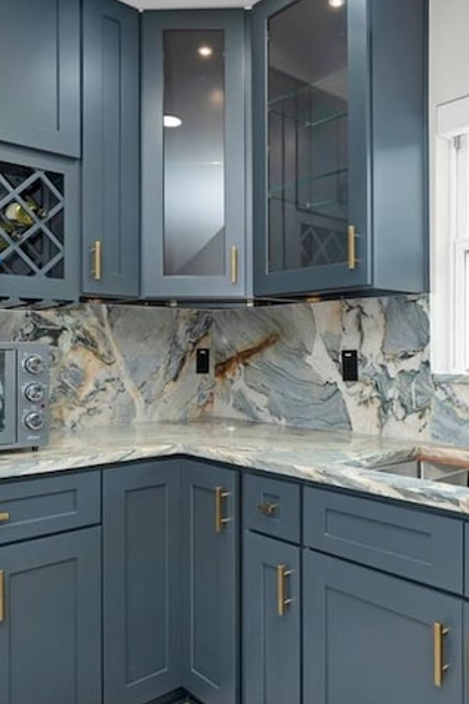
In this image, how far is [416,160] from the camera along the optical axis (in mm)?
2158

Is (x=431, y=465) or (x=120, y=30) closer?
(x=431, y=465)

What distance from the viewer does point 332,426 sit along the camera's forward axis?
2.53 m

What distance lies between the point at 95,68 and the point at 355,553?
1823mm

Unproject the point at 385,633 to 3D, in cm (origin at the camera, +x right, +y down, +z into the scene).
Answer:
(37, 69, 156)

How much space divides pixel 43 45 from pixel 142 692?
214 centimetres

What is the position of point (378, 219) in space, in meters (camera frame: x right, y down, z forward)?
(0.45, -0.41, 1.99)

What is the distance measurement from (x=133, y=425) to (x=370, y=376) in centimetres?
104

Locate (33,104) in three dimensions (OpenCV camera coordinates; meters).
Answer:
(-0.64, -0.79, 2.13)

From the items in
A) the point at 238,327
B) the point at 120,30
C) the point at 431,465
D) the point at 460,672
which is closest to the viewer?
the point at 460,672

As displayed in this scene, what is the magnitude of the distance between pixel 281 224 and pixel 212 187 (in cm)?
33

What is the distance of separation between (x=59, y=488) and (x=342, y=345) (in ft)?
3.84

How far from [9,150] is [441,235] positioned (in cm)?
144

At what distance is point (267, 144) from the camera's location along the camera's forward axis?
2.31 m

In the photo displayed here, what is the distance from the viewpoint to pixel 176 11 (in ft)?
7.97

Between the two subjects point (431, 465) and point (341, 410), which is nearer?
point (431, 465)

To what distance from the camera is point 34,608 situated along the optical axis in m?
1.89

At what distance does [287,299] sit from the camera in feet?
7.81

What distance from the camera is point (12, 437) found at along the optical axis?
1994mm

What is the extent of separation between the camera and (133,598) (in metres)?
2.10

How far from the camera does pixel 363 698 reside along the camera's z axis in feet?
5.29

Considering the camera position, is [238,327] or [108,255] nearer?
[108,255]

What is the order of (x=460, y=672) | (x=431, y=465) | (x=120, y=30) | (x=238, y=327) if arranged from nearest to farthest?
(x=460, y=672)
(x=431, y=465)
(x=120, y=30)
(x=238, y=327)
